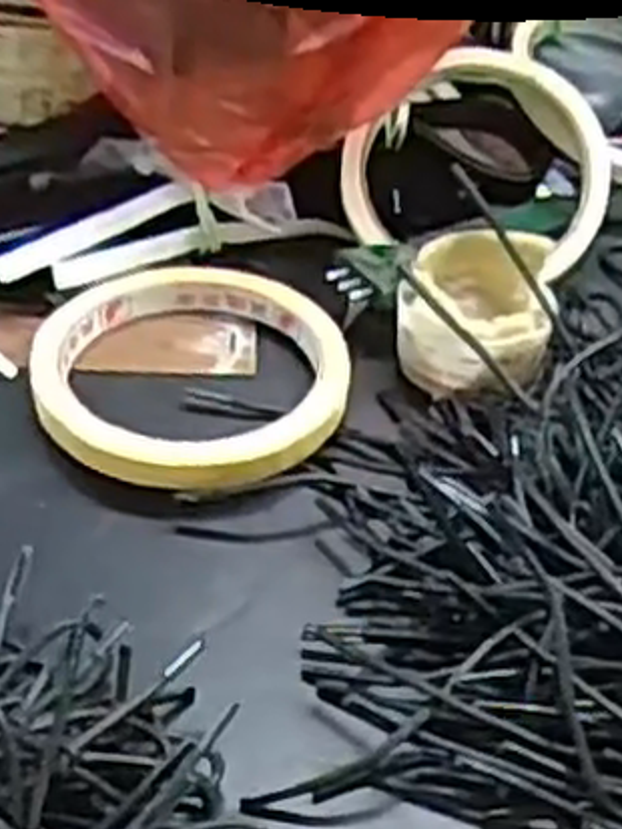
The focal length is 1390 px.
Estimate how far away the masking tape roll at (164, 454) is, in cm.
42.4
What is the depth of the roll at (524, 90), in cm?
48.3
